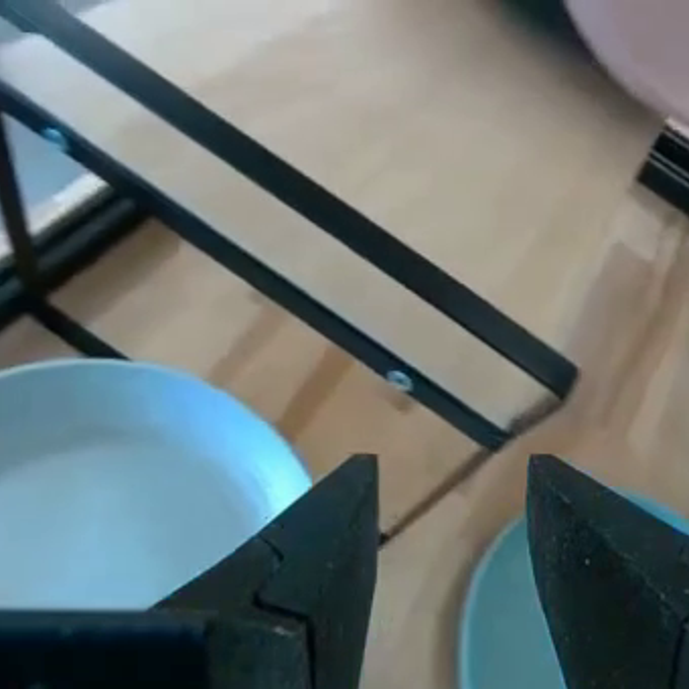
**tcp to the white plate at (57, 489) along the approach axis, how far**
about 14.8 cm

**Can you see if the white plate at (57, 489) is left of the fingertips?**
yes

